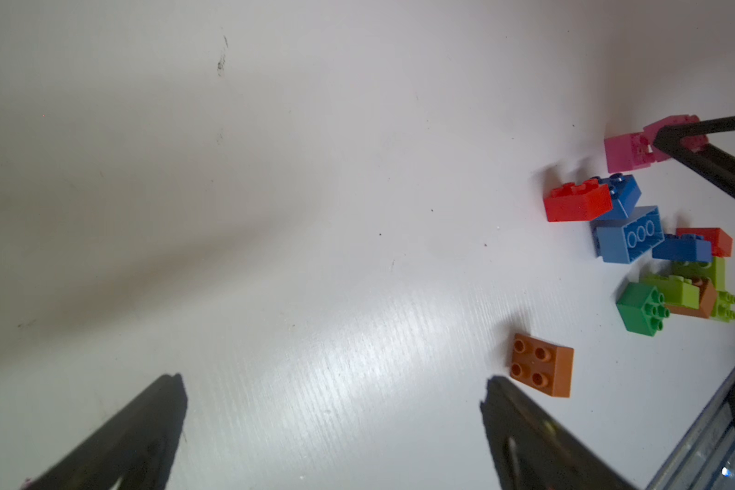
> To tap the orange square lego brick at <540, 360> on the edge nearest to the gripper, which edge should the gripper aim for, right or left as seen by the camera?
(A) right
(B) left
B
> Turn this photo upside down. Is the orange square lego brick at <540, 360> then to the right or left of the gripper?
(A) left
(B) right
A
> Suppose the robot wants the small red lego brick at <574, 202> to leave its view as fast as possible. Should it rotate the camera left or right?
(A) left
(B) right
A
